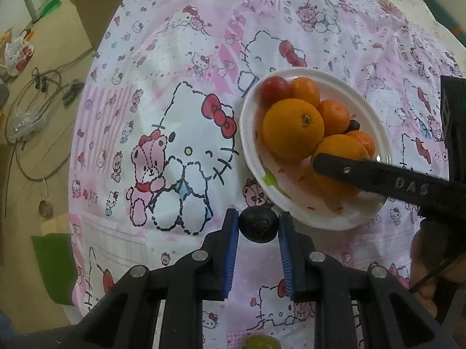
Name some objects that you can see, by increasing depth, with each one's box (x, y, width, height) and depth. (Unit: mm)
1. orange fruit: [262, 98, 62, 63], 177 mm
2. red round fruit: [259, 76, 32, 29], 199 mm
3. white plate: [240, 67, 151, 163], 205 mm
4. orange fruit: [290, 77, 30, 30], 210 mm
5. orange fruit: [346, 130, 30, 29], 213 mm
6. orange fruit: [317, 99, 33, 36], 219 mm

